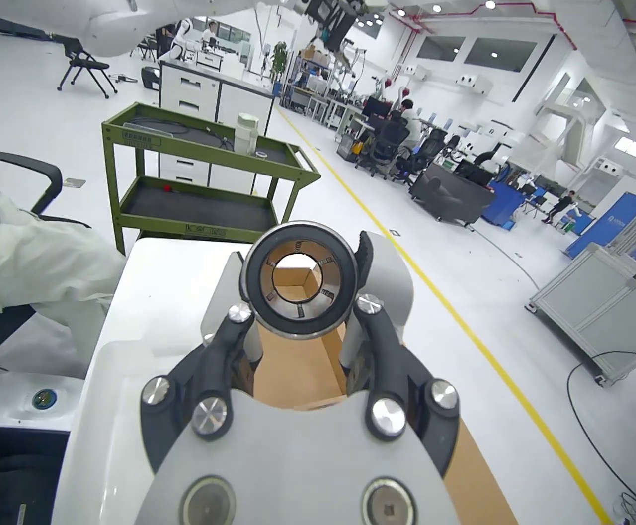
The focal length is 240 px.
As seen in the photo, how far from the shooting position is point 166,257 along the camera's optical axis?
2.003 ft

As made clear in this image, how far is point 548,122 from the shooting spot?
16.766ft

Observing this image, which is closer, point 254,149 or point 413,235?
point 254,149

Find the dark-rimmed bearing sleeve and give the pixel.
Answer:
[298, 328]

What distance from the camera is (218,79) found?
1.46m

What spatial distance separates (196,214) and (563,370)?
2.98 meters

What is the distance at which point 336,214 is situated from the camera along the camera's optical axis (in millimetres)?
2472

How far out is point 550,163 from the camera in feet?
17.61

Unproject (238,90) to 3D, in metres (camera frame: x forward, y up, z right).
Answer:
(1.519, 1.064, -0.470)

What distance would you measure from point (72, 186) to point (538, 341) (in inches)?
155.01

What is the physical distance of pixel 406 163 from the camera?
4551 mm

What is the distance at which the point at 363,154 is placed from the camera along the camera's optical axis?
14.230 feet

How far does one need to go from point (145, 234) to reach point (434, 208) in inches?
149.42

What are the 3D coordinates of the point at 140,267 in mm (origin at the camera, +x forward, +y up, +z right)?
(564, -33, -409)

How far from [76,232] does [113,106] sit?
3596 mm

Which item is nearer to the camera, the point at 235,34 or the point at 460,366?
the point at 460,366

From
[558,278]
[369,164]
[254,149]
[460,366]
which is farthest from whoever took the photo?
[369,164]

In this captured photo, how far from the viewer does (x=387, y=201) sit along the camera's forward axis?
11.406ft
